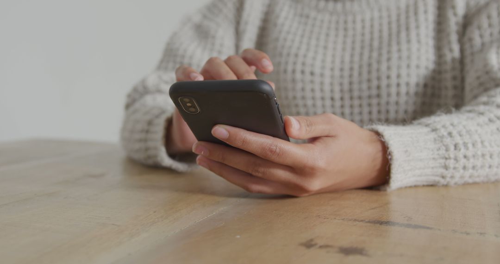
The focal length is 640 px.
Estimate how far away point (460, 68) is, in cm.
64.6
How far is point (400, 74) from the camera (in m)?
0.650
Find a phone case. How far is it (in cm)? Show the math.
Pixel: (229, 107)
Edges: (170, 97), (281, 115)
Size in the image = sqrt((281 - 170)**2 + (115 - 97)**2) = 112 px
True size ~ 7.8 cm
Depth = focal length * true size / size in the image = 640 * 7.8 / 112 = 44.6 cm
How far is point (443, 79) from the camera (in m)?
0.649
